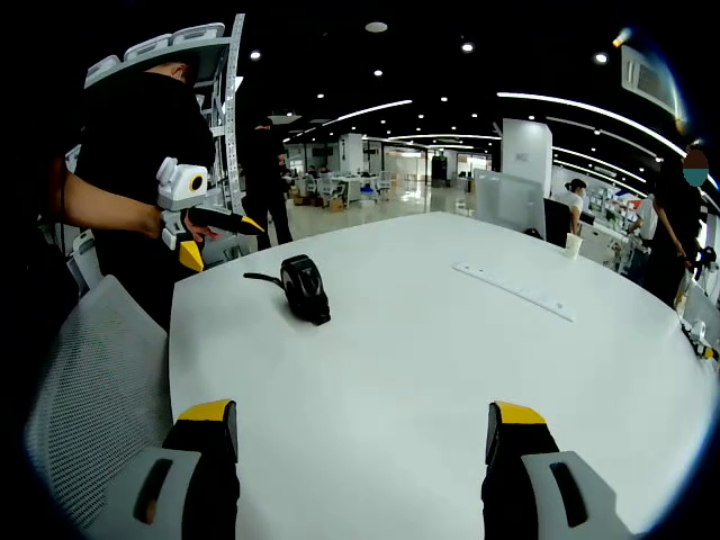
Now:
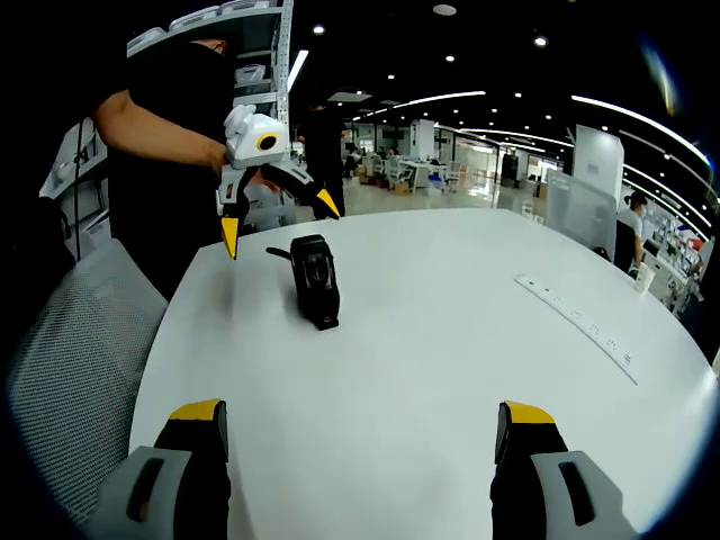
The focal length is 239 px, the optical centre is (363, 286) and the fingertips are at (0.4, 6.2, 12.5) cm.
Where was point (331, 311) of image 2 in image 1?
[324, 309]
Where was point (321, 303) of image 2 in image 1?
[314, 305]
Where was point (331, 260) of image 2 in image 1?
[317, 272]
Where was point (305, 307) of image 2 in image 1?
[300, 311]
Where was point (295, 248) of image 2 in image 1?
[287, 266]
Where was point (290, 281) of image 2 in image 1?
[279, 295]
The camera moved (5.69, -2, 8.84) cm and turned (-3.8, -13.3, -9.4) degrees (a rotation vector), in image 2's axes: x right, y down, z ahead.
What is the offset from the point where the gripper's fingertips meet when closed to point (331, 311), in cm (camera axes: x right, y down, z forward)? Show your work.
Match in image 1: (324, 309)
Lens distortion: small
With the camera's turn undone = (324, 309) rotated by (3.8, 13.3, 9.4) degrees = (378, 291)
Disparity in x = 378 - 331 = 47 px
Pixels from centre = 378 - 363 = 15 px
Depth = (focal length * move right - pixels from centre * move ahead) / disparity = (239 * 5.69 - 15 * 8.84) / 47 = (1359.91 - 132.6) / 47 = 1227.31 / 47 = 26.1 cm
Right of the camera = (x - centre x) * depth / focal length = (331 - 363) * 26.1 / 239 = -3.5 cm
Down from the camera = (y - centre y) * depth / focal length = (311 - 286) * 26.1 / 239 = 2.7 cm
From the fingertips = (right, down, depth) - fingertips = (-3.5, 2.7, 26.1) - (0.4, 6.2, 12.5) = (-3.9, -3.5, 13.6) cm
Between the fingers? no
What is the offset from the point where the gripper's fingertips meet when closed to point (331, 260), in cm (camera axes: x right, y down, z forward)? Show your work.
Match in image 1: (317, 272)
Lens distortion: small
With the camera's turn undone = (317, 272) rotated by (3.8, 13.3, 9.4) degrees = (377, 254)
Disparity in x = 377 - 331 = 46 px
Pixels from centre = 377 - 363 = 14 px
Depth = (focal length * move right - pixels from centre * move ahead) / disparity = (239 * 5.69 - 14 * 8.84) / 46 = (1359.91 - 123.76) / 46 = 1236.15 / 46 = 26.9 cm
Right of the camera = (x - centre x) * depth / focal length = (331 - 363) * 26.9 / 239 = -3.6 cm
Down from the camera = (y - centre y) * depth / focal length = (260 - 286) * 26.9 / 239 = -2.9 cm
From the fingertips = (right, down, depth) - fingertips = (-3.6, -2.9, 26.9) - (0.4, 6.2, 12.5) = (-4.0, -9.1, 14.4) cm
Between the fingers? no
